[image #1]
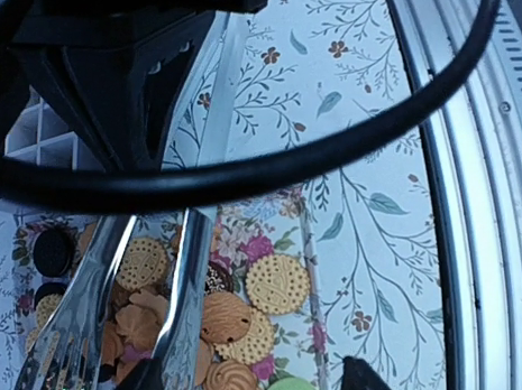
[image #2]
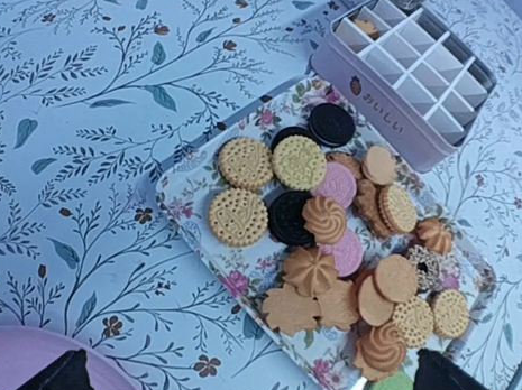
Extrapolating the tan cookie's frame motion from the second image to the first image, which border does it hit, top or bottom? Bottom
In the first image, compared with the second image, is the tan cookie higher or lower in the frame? Lower
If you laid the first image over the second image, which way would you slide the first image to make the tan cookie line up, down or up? Up
